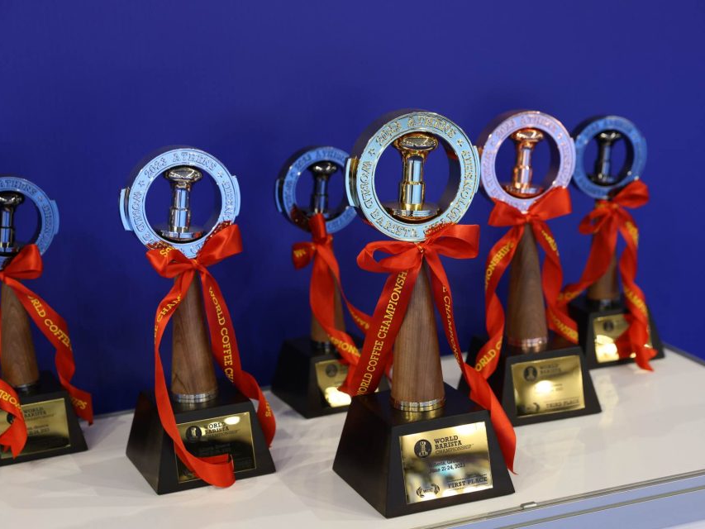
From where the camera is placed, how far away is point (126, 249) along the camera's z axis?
4.67 ft

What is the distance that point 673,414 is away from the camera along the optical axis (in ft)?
4.55

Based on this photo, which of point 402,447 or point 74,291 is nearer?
point 402,447

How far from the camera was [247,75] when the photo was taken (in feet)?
4.71

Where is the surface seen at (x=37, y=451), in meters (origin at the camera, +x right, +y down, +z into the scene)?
(-0.40, 0.24, 1.26)

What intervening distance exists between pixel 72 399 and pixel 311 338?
1.13ft

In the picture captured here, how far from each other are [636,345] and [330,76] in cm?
64

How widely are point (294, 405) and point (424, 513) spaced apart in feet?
1.18

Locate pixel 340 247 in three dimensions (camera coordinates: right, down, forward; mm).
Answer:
(-20, -27, 1562)

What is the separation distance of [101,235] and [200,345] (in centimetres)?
29

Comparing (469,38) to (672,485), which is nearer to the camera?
(672,485)

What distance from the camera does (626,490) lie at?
116 cm

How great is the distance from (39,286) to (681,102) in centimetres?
113

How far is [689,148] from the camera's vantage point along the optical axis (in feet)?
5.80

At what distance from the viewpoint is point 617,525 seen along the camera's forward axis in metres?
1.16

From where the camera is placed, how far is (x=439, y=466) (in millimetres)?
1131

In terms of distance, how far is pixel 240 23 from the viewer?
1.42 m

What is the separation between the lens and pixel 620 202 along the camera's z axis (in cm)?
153

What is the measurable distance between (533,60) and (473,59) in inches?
4.4

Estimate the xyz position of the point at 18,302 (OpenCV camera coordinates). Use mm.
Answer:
(-431, 49, 1274)

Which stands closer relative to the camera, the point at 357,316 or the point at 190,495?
the point at 190,495
